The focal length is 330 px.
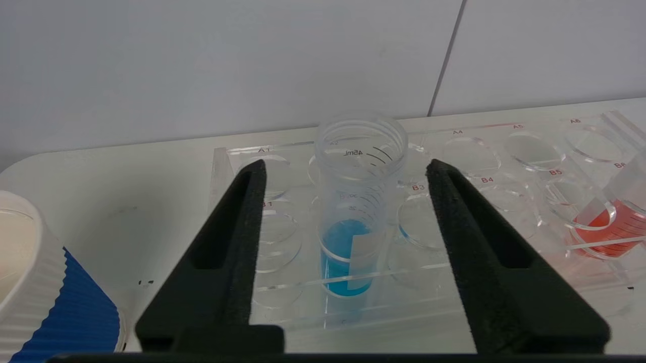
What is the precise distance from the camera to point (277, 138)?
297mm

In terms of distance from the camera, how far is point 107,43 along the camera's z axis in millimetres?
221

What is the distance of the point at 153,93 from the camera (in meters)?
0.256

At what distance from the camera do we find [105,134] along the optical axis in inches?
10.97

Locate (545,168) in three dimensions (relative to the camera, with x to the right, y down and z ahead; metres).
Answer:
(0.124, -0.006, 0.177)

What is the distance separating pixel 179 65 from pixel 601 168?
0.902 feet

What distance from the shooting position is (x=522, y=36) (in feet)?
0.869

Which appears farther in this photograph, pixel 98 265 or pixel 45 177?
pixel 45 177

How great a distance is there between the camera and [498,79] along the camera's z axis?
295 mm

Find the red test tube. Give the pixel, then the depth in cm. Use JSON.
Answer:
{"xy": [608, 227], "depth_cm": 16.1}

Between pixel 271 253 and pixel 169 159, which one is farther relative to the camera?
pixel 169 159

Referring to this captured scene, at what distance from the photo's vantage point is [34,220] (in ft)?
0.409

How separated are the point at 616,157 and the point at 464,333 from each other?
0.133m

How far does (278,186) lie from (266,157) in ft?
0.070

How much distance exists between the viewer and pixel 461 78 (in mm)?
288

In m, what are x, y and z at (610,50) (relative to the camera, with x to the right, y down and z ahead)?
(0.261, -0.115, 0.289)

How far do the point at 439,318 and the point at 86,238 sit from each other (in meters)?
0.248

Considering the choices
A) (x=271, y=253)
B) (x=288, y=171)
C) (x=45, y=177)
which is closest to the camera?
(x=271, y=253)

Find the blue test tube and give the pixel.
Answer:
(355, 202)
